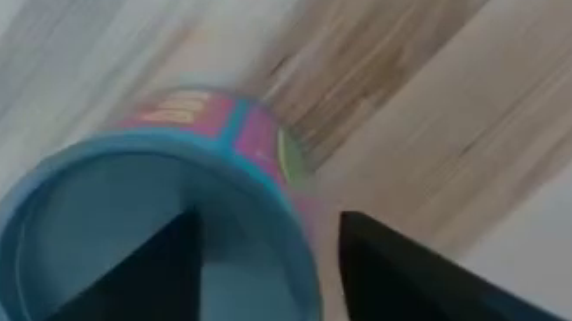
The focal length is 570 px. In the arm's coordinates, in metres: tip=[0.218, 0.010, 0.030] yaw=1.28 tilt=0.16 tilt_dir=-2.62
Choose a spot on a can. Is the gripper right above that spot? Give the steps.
Can: at (201, 152)
Where the gripper would land: (265, 238)
Offset right in the image ≈ -0.011 m
Offset up in the image ≈ 0.021 m
Image right, in the arm's axes = (cos(yaw), sin(yaw)) = (cos(1.28), sin(1.28)) = (0.287, 0.958)
Image up, in the arm's axes = (-sin(yaw), cos(yaw)) = (-0.958, 0.287)
Move = offset right × image right + offset up × image up = -0.011 × (0.287, 0.958) + 0.021 × (-0.958, 0.287) = (-0.023, -0.005) m
Target = tip + move = (0.218, 0.010) + (-0.023, -0.005) = (0.195, 0.005) m
Length of the move = √((-0.023)² + (-0.005)²) = 0.024 m
Lined up (within 0.02 m)? 0.024 ≥ 0.02, so no
